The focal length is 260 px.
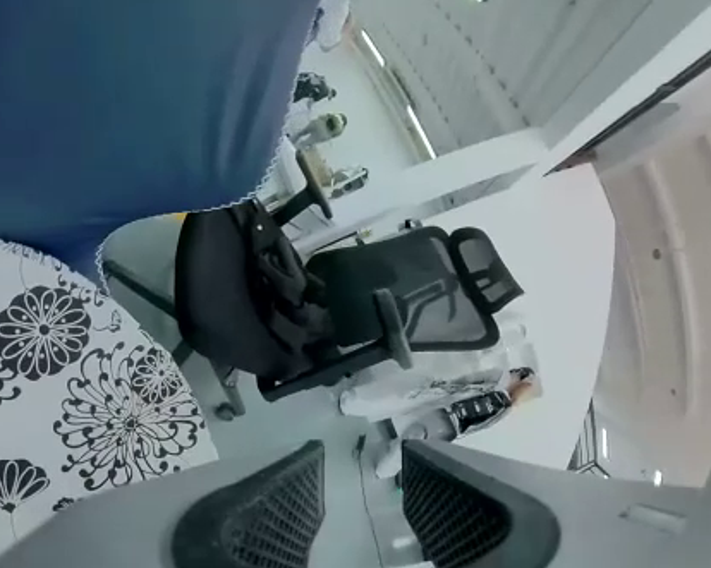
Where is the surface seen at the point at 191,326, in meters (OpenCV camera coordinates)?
(-0.254, 0.061, 0.359)

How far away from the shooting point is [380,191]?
73.40 inches

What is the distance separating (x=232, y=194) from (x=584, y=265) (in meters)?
3.550

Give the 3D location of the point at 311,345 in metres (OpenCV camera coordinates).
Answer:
(-0.099, 0.138, 0.564)

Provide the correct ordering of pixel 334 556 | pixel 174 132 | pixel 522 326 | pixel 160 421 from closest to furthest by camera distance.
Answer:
pixel 174 132
pixel 160 421
pixel 334 556
pixel 522 326

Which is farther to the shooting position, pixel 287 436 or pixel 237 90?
pixel 287 436

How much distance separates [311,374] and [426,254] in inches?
23.20

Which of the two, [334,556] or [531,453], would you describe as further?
[531,453]

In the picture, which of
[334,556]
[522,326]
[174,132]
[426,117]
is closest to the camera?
[174,132]

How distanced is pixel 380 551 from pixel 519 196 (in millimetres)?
3478

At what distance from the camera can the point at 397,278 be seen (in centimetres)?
81.8

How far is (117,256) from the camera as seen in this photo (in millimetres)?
643

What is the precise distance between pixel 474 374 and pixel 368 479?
3.722 feet

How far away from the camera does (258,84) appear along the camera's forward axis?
0.575 ft

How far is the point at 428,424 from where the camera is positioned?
1.787 m

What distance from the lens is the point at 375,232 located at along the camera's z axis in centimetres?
331.3

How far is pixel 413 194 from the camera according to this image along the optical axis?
73.06 inches

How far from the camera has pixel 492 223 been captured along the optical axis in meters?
2.589

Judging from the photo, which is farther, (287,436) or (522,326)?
(522,326)

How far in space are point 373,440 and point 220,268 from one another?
210.0 cm

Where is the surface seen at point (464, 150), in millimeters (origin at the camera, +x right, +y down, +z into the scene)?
(816, -1035, 1816)

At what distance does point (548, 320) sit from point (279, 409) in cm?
287.7

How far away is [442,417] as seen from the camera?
1.768 m
